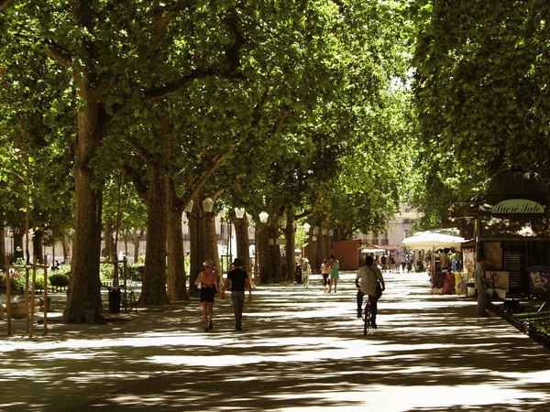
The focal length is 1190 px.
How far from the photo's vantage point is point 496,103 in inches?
1160

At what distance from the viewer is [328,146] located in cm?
5731

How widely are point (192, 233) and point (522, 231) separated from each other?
17.8 meters

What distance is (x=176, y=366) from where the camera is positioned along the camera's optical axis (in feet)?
57.1

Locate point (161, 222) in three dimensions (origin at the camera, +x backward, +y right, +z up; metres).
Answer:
(-39.41, -3.76, -0.53)

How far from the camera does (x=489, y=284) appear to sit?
116ft

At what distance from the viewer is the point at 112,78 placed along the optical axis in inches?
1112

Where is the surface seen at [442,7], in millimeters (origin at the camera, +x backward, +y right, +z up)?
(-22531, 3181, 3773)

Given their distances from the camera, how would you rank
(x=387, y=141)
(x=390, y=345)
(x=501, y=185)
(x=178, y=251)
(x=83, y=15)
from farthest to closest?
(x=387, y=141) > (x=178, y=251) > (x=501, y=185) > (x=83, y=15) > (x=390, y=345)

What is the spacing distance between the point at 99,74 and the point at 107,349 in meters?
9.57

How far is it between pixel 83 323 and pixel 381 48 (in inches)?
920

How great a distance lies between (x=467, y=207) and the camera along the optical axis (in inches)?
1467

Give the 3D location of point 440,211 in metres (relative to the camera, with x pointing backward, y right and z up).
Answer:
(-62.66, 8.75, -0.27)

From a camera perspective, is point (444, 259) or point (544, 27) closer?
point (544, 27)

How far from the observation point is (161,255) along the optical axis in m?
39.2

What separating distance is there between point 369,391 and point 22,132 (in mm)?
24371

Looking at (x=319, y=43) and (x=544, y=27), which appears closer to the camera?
(x=544, y=27)

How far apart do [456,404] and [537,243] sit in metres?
25.3

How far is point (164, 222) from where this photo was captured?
129 feet

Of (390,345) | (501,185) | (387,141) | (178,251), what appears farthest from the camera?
(387,141)

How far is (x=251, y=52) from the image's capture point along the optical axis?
31.4m

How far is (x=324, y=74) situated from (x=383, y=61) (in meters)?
19.5

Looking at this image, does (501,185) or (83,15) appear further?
(501,185)
